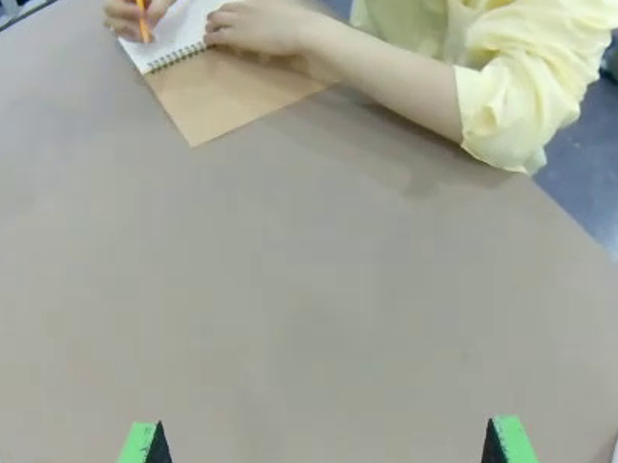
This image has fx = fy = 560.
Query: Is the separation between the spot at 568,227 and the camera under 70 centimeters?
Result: yes
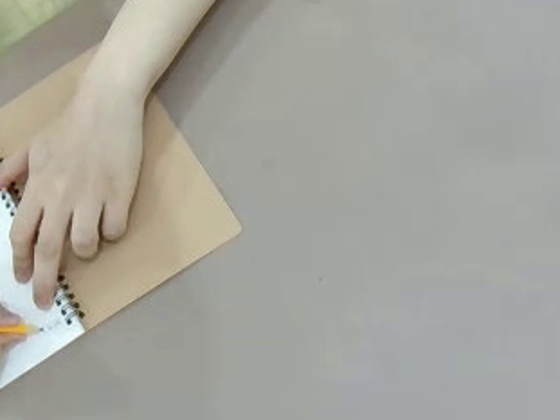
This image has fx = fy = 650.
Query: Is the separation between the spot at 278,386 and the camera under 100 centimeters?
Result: yes
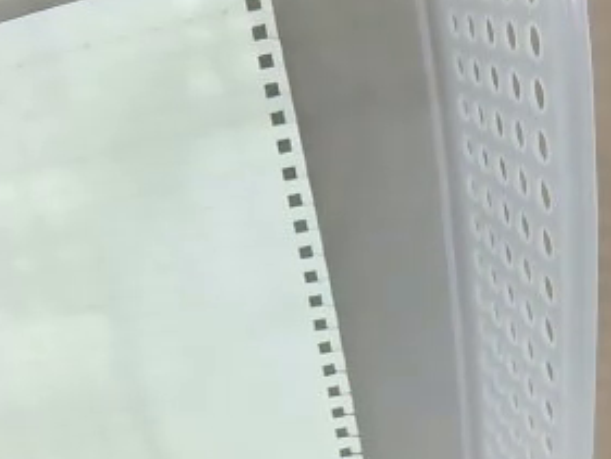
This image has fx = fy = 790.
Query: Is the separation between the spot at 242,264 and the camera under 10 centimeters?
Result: no
